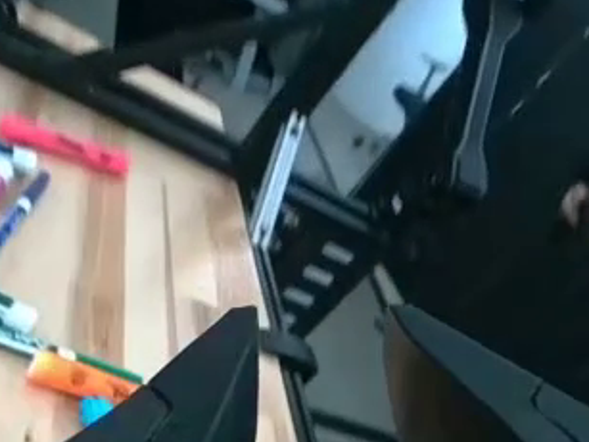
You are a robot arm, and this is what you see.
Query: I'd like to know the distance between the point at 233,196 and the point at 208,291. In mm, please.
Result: Approximately 185mm.
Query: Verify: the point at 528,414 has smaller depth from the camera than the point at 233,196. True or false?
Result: True
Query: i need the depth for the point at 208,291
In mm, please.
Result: Somewhere near 533mm.
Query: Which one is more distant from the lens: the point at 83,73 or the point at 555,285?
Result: That would be the point at 555,285.
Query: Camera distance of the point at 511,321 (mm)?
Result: Approximately 2379mm.
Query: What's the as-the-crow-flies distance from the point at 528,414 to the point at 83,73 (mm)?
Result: Looks like 625mm.
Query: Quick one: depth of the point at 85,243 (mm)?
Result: The depth is 476mm.
